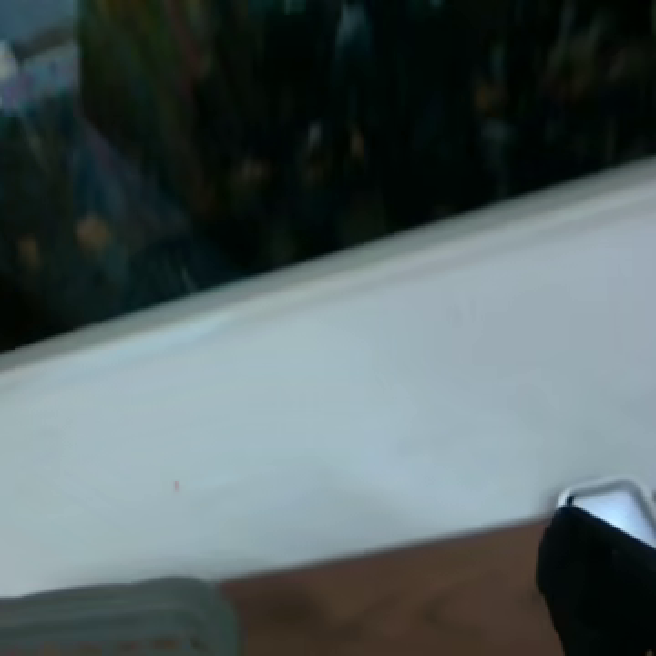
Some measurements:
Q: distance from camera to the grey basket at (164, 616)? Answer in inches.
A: Looks like 16.8 inches.
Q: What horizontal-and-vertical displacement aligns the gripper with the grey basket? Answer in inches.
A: You'd go 2.5 inches to the left and 11.9 inches down.
